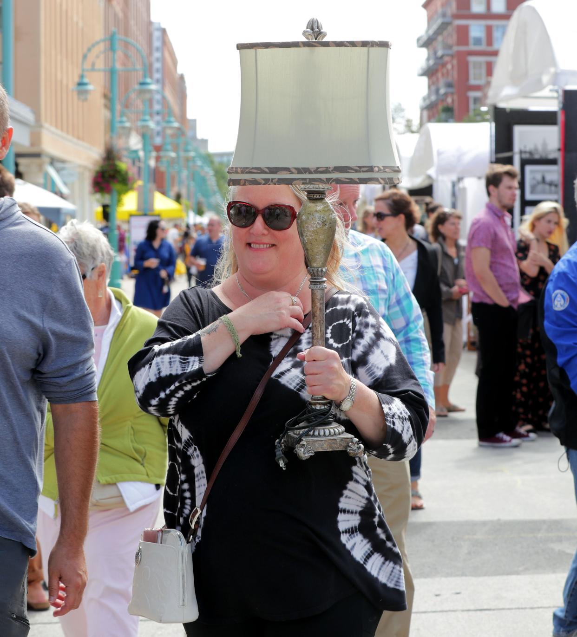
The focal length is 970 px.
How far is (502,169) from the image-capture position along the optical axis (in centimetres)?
827

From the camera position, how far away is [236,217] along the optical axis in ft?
7.89

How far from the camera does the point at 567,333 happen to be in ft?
12.9

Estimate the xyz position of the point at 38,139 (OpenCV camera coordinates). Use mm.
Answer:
(-11106, -7971, 42875)

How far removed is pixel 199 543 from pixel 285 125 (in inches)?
40.8

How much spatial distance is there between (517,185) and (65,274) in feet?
20.9

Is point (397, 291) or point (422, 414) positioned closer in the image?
point (422, 414)

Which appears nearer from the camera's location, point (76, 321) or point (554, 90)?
point (76, 321)

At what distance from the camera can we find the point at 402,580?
2480mm

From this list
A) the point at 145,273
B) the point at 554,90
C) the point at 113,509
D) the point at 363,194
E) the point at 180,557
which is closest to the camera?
the point at 180,557

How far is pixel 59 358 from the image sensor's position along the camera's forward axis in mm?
2371

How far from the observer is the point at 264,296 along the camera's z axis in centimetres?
236

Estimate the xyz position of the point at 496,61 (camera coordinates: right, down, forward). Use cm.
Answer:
(228, -282, 1059)

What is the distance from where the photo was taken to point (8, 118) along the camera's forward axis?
7.89 feet

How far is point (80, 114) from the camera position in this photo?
55.5 metres

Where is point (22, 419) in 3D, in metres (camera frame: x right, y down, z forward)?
(-0.64, 0.24, 2.31)

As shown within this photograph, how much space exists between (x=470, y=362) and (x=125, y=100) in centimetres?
2142

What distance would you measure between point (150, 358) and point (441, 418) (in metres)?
7.77

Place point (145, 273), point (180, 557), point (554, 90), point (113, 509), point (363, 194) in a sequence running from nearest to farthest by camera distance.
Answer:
point (180, 557) → point (113, 509) → point (554, 90) → point (145, 273) → point (363, 194)

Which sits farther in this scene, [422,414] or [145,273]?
[145,273]

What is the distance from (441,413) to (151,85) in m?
15.2

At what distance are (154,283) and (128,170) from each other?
13807 mm

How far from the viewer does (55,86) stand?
47.7 metres
